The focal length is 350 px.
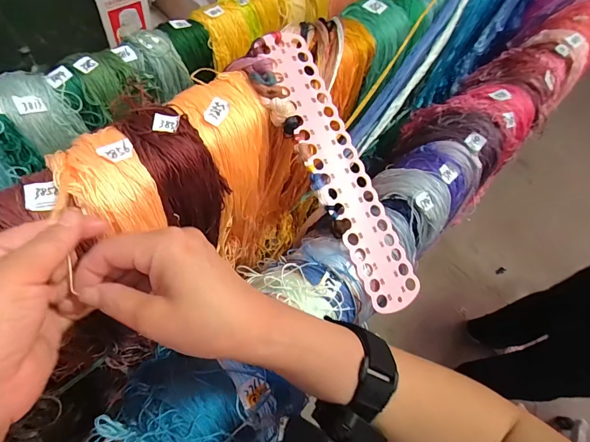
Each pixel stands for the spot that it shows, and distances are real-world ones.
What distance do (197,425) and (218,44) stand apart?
473 mm

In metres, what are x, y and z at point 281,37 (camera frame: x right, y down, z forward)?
(-0.014, -0.184, 0.347)

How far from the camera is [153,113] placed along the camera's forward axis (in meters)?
0.29

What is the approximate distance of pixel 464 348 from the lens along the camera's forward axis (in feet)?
4.90

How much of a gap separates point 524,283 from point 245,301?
165.7 centimetres

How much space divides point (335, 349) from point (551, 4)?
2.898ft

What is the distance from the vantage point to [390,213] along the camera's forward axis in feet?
1.22

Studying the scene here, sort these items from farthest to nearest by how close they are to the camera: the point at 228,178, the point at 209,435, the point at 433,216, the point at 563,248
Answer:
the point at 563,248
the point at 433,216
the point at 228,178
the point at 209,435

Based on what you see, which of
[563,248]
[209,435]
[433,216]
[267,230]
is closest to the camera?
[209,435]

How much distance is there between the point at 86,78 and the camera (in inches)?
15.74

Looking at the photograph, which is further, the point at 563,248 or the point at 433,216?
the point at 563,248

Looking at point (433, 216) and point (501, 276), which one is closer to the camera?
point (433, 216)

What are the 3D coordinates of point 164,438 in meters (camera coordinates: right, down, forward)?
(-0.091, 0.151, 0.238)

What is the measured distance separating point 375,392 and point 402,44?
1.313 feet

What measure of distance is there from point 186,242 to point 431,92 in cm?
63.9

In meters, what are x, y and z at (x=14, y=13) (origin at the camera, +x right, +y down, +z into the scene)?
(-0.574, -0.424, 0.692)

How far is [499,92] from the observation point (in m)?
0.47

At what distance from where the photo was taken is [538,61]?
0.51 metres

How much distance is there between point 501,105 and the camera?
45.9 centimetres

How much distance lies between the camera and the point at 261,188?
16.27 inches

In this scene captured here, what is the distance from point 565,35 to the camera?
0.52 m

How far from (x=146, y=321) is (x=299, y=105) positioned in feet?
0.80

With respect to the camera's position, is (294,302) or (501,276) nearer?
(294,302)
